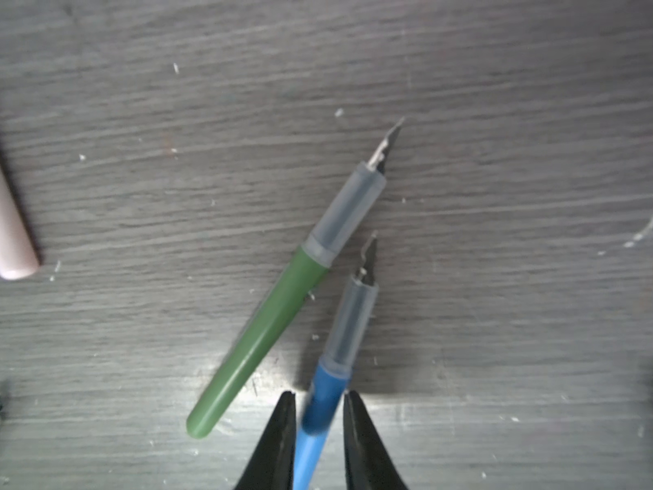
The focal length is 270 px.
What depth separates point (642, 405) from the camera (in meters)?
0.10

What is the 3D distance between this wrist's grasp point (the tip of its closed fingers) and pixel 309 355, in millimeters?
16

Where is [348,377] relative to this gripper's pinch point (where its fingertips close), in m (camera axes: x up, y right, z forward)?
(0.008, 0.008, 0.001)

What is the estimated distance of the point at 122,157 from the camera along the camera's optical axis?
0.305 ft

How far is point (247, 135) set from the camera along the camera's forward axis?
0.293 feet

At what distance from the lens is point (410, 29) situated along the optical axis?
0.267 feet

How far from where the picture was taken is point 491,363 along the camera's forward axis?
0.318 feet

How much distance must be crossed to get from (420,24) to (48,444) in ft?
0.68

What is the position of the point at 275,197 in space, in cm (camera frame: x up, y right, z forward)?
(1.5, -1.7, 9.2)

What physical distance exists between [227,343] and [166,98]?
0.266ft

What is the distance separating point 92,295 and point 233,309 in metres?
0.06

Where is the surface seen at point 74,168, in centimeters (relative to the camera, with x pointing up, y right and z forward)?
(2.5, -8.8, 9.5)

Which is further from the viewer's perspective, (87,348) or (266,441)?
(87,348)

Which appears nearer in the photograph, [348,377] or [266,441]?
[266,441]

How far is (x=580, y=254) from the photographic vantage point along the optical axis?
89 millimetres

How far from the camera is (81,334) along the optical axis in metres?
0.11

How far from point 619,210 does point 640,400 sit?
0.209 ft

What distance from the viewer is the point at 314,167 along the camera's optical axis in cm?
9.0

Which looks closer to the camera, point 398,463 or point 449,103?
point 449,103

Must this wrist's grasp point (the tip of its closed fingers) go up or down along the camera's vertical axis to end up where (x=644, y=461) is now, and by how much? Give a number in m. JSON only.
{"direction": "down", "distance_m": 0.021}

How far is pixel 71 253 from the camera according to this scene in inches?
3.95

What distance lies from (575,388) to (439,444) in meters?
0.05

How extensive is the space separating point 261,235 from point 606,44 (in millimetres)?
114

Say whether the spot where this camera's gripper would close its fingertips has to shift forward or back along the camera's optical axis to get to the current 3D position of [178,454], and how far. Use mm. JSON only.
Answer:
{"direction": "forward", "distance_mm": 18}

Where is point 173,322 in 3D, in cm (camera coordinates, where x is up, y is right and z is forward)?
(-2.7, -5.8, 10.2)
